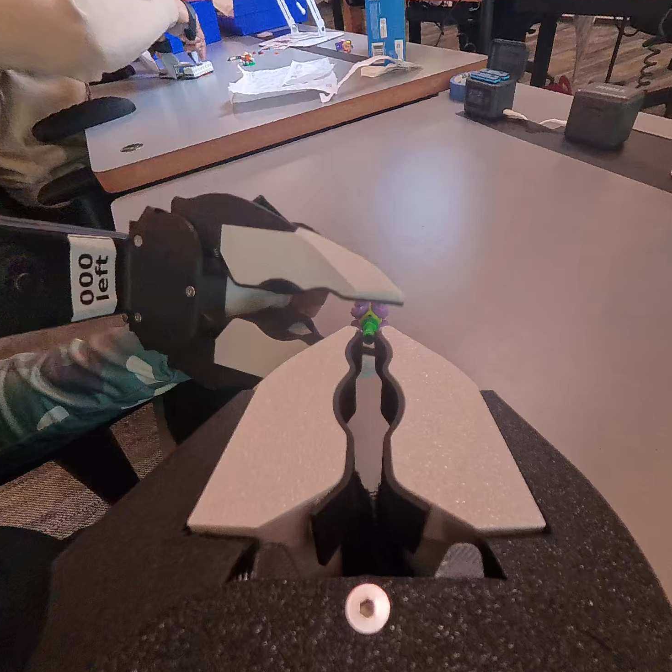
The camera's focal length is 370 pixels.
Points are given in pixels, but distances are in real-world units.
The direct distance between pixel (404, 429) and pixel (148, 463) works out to 48.1 inches.
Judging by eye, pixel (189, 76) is 38.3 inches from the camera.
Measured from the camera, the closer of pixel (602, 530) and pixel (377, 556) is pixel (602, 530).
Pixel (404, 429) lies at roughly 3.2 inches from the camera.
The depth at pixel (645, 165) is 17.0 inches.
